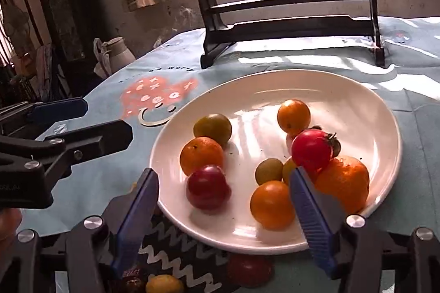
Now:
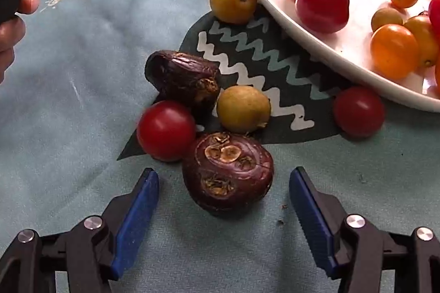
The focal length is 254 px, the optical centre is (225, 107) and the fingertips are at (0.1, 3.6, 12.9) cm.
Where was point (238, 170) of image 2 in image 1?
out of view
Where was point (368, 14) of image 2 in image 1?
[253, 169]
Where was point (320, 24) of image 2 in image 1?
[208, 205]
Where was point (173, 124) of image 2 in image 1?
out of view
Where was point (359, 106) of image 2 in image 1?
[246, 269]
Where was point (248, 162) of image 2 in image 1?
out of view
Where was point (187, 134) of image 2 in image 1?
out of view
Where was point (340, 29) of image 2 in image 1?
[228, 200]
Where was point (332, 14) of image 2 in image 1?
[215, 195]
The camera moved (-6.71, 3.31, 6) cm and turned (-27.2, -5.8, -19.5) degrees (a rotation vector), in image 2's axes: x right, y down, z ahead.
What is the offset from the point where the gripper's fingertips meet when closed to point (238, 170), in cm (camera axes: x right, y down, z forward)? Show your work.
In image 1: out of view, so can't triangulate
Depth ~ 10.7 cm
Right of the camera = (x - centre x) * depth / focal length = (238 - 225) * 10.7 / 254 = 0.5 cm
Down from the camera = (y - centre y) * depth / focal length = (170 - 107) * 10.7 / 254 = 2.7 cm
Offset = (right, down, depth) - fingertips = (0.5, 2.7, 10.7) - (0.1, 3.6, 12.9) = (0.4, -0.9, -2.2) cm
Between the fingers? maybe
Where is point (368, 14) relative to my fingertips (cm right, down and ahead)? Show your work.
In image 1: (253, 169)
Lens distortion: too large to triangulate
Depth ~ 18.8 cm
Right of the camera ~ 12.7 cm
Down from the camera ~ -8.3 cm
Offset = (right, down, depth) - fingertips = (12.7, -8.3, 18.8) - (0.1, 3.6, 12.9) = (12.6, -11.9, 5.9) cm
Between the fingers? no
